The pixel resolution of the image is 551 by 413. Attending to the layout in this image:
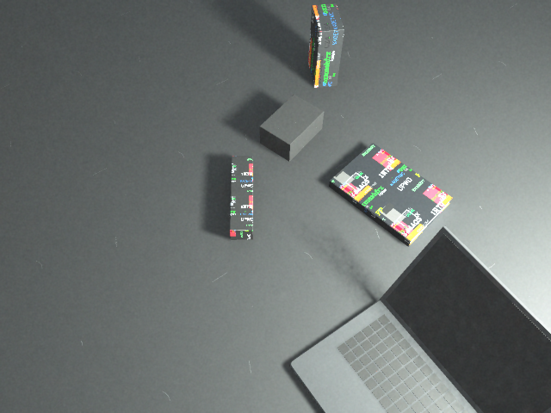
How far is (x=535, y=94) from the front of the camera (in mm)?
1388

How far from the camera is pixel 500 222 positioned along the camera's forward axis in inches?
46.73

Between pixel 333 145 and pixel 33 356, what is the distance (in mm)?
746

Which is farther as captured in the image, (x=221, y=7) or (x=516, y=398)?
(x=221, y=7)

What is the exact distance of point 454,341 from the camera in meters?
0.98

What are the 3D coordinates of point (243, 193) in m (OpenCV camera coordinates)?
(-0.066, -0.027, 1.176)

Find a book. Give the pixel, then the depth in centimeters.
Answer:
(390, 194), 119.7 centimeters

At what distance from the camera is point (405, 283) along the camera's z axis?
1036 mm

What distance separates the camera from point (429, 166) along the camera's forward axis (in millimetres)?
1265

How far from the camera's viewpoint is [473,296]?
37.42 inches

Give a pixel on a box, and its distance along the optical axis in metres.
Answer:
[291, 127], 1.246 metres

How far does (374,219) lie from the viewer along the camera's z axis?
118.4cm

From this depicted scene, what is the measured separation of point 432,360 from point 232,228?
44.5 cm

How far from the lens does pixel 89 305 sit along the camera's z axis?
1.08 meters

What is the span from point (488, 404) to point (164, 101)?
0.94m

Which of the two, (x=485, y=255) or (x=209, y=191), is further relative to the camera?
(x=209, y=191)

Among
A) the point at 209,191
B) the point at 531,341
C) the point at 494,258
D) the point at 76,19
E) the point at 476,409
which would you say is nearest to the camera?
the point at 531,341

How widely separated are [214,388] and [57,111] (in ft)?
2.50

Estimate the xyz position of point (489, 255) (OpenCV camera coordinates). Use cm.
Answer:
(42.7, 9.9, 114.3)
